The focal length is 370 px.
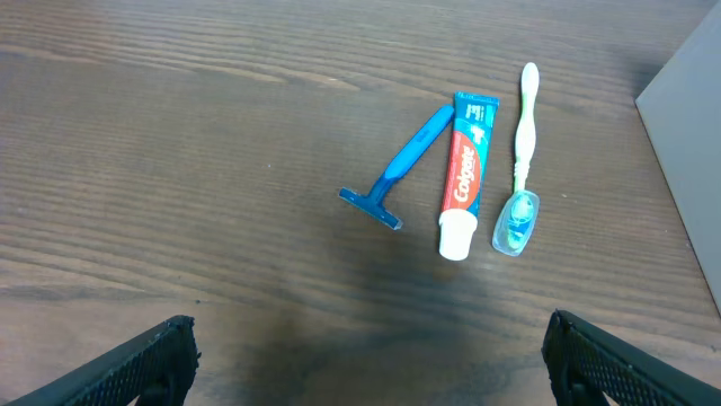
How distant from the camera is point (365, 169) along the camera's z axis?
25.0 centimetres

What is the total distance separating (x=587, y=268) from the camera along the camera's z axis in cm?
21.5

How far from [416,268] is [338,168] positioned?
8.6 cm

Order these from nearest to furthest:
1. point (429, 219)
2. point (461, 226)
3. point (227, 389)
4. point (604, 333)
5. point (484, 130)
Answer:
point (604, 333) < point (227, 389) < point (461, 226) < point (429, 219) < point (484, 130)

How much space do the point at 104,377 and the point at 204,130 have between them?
229 millimetres

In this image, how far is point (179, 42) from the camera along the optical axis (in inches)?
12.65

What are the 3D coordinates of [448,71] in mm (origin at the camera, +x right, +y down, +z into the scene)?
(73, -112, 311)

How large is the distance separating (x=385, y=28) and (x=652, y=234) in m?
0.270

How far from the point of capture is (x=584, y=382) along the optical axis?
8.0 centimetres

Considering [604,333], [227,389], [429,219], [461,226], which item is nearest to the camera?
[604,333]

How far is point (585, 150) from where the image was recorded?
26.7 centimetres

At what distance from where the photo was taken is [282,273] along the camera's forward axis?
0.681ft

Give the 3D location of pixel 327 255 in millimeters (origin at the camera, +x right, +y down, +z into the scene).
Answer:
(-21, 30, 215)

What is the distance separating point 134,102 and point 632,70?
419 mm

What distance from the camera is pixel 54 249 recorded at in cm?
21.0

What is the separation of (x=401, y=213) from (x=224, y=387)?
5.33 inches

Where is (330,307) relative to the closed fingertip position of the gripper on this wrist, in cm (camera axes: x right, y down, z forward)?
(-1.7, 2.3, 10.3)

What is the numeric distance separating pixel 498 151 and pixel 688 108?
0.121 meters

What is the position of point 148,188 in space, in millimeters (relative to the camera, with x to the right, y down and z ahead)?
(-139, -9, 236)

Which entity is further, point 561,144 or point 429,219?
point 561,144

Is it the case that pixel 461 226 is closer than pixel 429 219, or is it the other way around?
pixel 461 226

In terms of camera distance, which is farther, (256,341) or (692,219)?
(692,219)

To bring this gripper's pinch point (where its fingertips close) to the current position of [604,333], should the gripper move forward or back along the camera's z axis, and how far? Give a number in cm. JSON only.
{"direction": "back", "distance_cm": 1.7}

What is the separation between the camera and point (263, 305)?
7.78 inches

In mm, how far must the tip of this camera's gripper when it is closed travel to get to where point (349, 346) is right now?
101

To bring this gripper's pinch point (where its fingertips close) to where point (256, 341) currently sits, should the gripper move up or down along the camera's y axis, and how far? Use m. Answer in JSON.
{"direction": "down", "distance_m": 0.037}

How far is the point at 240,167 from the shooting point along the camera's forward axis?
24.7 centimetres
